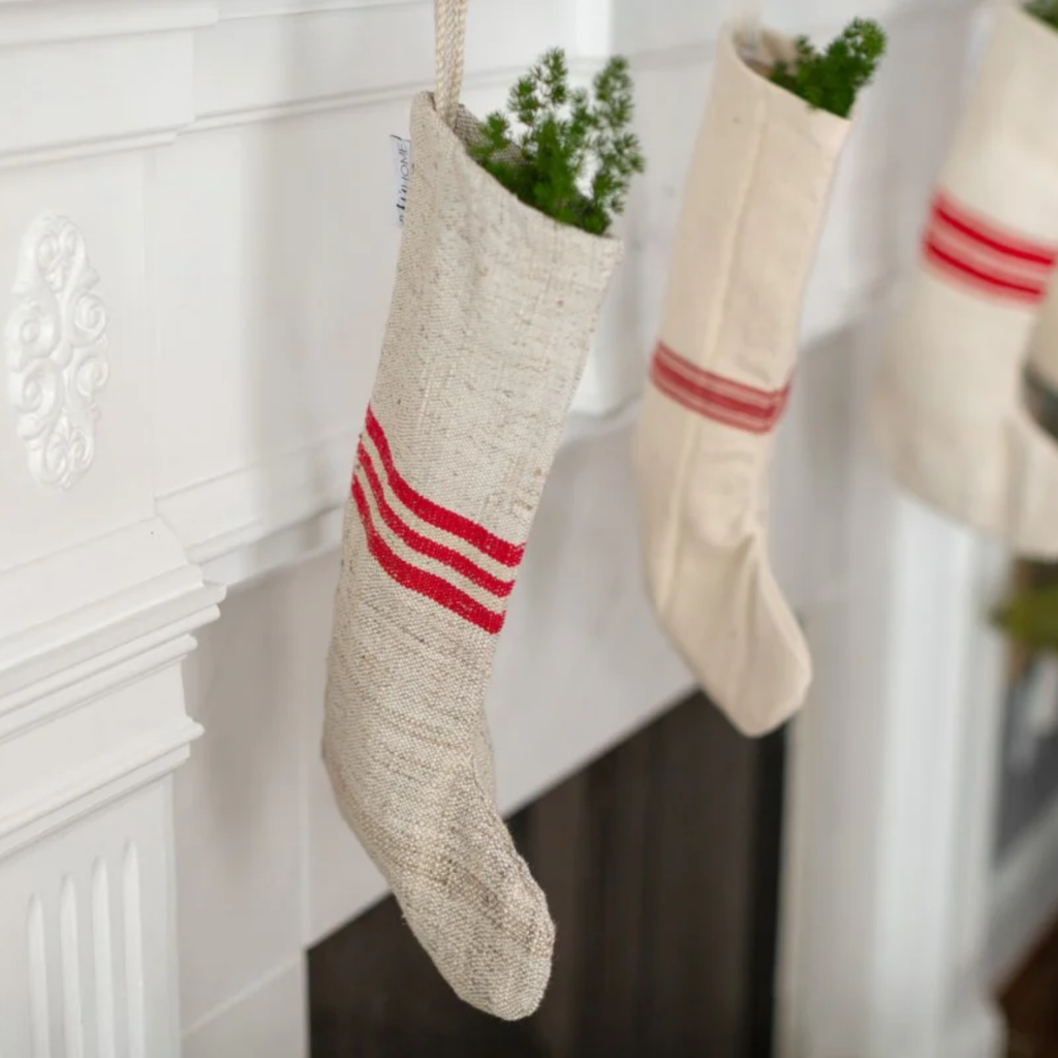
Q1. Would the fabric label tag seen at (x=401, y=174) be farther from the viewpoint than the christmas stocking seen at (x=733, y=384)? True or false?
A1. False

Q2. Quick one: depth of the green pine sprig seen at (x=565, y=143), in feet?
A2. It's roughly 4.1 ft from the lens.

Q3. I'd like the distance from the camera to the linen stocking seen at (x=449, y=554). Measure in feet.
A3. Somewhere near 4.2 ft.

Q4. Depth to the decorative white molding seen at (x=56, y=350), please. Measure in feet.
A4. It's 3.9 ft away.

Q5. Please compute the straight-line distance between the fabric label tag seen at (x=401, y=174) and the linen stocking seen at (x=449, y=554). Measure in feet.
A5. approx 0.8 ft

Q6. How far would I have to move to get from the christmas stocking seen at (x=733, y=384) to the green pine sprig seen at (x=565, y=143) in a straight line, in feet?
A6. About 1.3 ft, straight-line.

